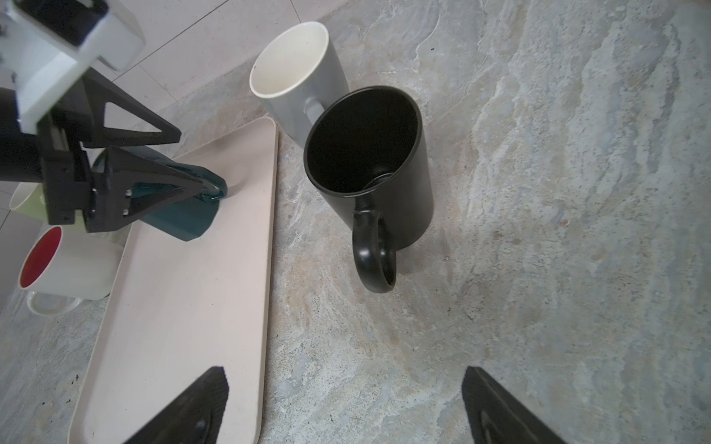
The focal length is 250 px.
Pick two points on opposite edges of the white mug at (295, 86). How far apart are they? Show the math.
Actual span: about 7.5 cm
Opposite edges: (267, 111), (336, 52)
Span in pixels = sqrt((336 - 267)^2 + (111 - 52)^2) = 91 px
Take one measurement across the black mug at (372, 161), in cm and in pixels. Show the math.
Actual span: about 12.2 cm
Opposite edges: (340, 98), (414, 241)
Span in pixels = sqrt((414 - 340)^2 + (241 - 98)^2) = 161 px
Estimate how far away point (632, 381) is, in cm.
14.6
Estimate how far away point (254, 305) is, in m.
0.267
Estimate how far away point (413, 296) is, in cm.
21.0
